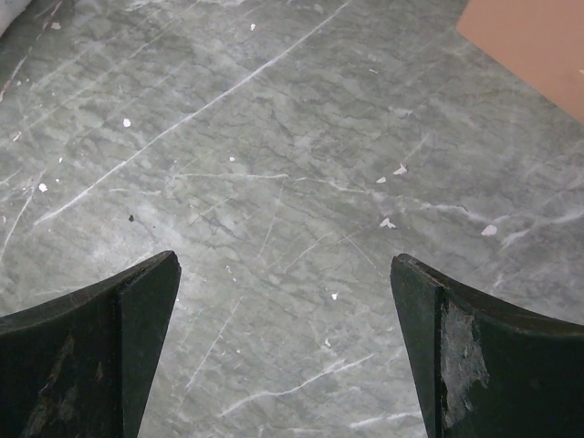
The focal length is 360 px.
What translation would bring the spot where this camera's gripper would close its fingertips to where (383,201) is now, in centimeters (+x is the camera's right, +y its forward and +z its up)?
(6.7, 12.1, 2.8)

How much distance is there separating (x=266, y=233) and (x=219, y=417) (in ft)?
0.497

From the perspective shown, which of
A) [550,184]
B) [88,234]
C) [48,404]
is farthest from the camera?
[88,234]

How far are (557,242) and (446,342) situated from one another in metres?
0.211

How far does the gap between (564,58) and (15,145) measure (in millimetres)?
426

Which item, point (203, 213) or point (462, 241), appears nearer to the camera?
point (462, 241)

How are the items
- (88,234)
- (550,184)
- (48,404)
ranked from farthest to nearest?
1. (88,234)
2. (550,184)
3. (48,404)

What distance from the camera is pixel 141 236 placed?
0.968 feet

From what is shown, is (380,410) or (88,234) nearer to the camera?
(380,410)

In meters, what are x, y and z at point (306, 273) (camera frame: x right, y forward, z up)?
(0.006, 0.276, -0.044)

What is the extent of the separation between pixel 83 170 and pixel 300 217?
19.1cm

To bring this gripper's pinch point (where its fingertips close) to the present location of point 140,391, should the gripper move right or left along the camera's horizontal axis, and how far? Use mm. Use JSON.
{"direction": "left", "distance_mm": 47}

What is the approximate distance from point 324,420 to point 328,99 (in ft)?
0.806

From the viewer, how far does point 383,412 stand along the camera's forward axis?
0.873 ft

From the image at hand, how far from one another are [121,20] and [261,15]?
12.2 cm

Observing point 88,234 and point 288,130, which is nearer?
point 288,130

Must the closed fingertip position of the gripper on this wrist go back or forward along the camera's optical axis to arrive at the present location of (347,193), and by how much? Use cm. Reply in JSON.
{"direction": "forward", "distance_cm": 12.4}

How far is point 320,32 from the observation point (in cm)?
28.0

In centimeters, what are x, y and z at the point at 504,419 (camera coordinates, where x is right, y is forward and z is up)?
(4.4, 7.6, -4.3)

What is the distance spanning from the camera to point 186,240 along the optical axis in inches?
11.41

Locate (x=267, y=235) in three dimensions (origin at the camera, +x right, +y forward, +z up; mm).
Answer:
(-24, 281, -15)

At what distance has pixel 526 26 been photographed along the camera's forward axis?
0.713ft

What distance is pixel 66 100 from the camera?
308 millimetres

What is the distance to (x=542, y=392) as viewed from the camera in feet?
0.208

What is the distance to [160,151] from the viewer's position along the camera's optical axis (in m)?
0.295

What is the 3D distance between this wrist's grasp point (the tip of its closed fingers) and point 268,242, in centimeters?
13.3

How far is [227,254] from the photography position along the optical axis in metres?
0.285
